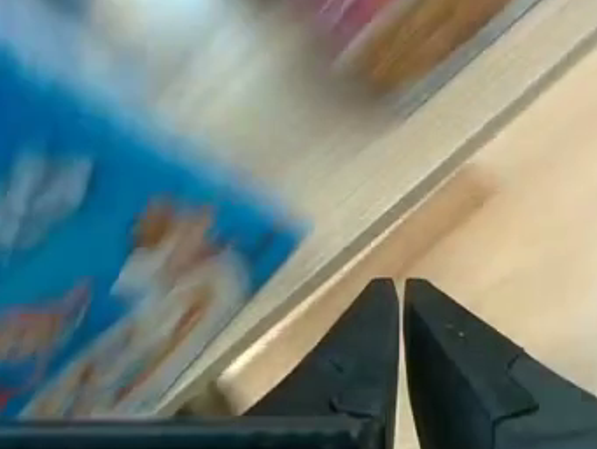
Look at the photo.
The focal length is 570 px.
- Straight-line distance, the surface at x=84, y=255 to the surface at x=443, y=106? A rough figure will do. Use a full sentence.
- The segment joining the surface at x=84, y=255 and the surface at x=443, y=106 has a length of 4 inches.
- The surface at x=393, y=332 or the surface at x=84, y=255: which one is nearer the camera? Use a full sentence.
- Depth-wise, of the surface at x=393, y=332 and the surface at x=84, y=255, the nearer is the surface at x=393, y=332.
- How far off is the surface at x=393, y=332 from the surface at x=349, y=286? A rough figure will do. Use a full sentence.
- The 3D distance between the surface at x=349, y=286 and the surface at x=393, y=332 comes to 9 inches.
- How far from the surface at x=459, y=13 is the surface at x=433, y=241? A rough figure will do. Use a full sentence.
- The direct distance between the surface at x=433, y=241 and the surface at x=459, y=13 works out to 7 inches.
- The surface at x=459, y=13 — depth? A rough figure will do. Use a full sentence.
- Judging by eye, the surface at x=459, y=13 is 5 inches from the camera.
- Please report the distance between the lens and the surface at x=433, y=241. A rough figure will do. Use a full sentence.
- The surface at x=433, y=241 lies at roughly 12 inches from the camera.
